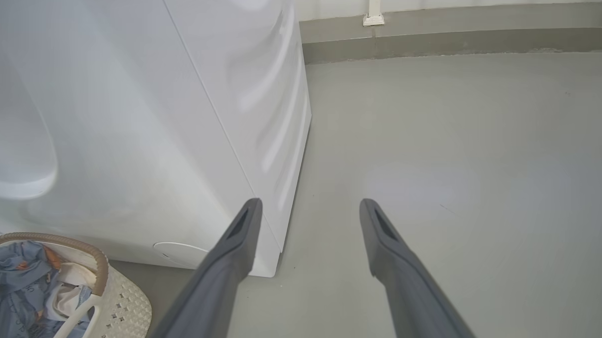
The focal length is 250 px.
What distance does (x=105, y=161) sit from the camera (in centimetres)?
19.1

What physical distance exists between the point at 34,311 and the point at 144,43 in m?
0.45

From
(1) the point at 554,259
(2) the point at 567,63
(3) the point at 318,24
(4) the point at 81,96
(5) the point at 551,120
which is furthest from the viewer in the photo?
(3) the point at 318,24

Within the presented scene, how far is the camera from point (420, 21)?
76.3cm

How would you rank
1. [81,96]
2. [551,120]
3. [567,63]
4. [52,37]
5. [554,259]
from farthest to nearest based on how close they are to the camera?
[567,63] > [551,120] > [554,259] > [81,96] > [52,37]

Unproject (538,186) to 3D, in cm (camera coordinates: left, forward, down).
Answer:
(-40.5, 40.5, 3.0)

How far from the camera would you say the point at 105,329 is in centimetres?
28.0

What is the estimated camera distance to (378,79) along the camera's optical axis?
69.9cm

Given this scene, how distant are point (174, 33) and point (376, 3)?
31.27 inches

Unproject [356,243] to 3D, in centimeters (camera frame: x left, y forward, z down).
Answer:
(-8.9, 39.9, 12.0)

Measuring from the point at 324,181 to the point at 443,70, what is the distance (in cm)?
50.4

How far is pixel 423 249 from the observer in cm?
37.4

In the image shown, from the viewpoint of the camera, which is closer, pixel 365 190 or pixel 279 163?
pixel 279 163

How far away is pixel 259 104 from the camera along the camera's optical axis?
0.961ft

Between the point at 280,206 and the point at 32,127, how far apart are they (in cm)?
28.6

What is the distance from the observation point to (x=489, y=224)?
0.38 meters

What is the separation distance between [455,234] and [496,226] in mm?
66

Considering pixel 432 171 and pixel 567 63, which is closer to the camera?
pixel 432 171

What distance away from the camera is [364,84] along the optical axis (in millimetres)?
692

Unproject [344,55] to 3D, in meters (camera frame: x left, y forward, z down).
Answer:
(-0.136, 0.770, -0.361)

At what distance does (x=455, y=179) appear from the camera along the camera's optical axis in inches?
17.54

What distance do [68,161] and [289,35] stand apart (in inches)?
13.90

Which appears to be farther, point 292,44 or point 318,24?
point 318,24
